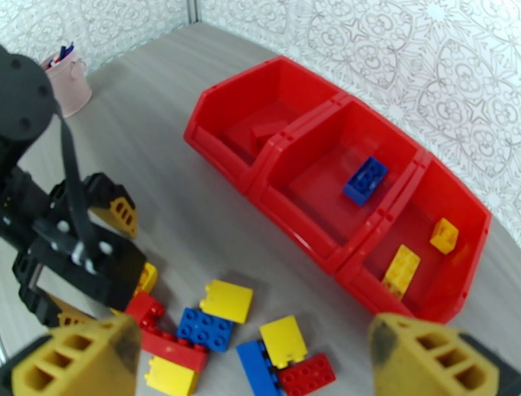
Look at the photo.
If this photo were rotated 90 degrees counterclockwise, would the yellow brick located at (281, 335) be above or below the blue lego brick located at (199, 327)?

Above.

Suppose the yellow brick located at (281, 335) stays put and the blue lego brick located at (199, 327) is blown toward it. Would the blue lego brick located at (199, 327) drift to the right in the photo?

Yes.

